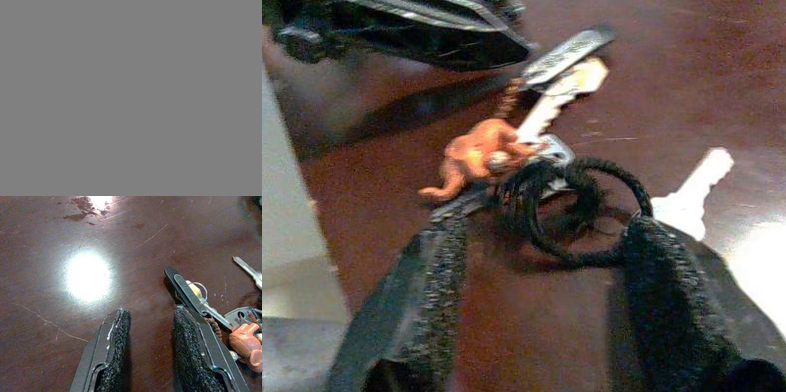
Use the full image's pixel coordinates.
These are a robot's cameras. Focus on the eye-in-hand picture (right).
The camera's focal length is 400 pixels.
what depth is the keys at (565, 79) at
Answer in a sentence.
The depth is 16.2 centimeters.
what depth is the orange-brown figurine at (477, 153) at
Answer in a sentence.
The depth is 13.6 centimeters.
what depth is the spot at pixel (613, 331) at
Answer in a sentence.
The depth is 10.8 centimeters.
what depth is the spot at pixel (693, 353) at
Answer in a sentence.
The depth is 7.3 centimeters.
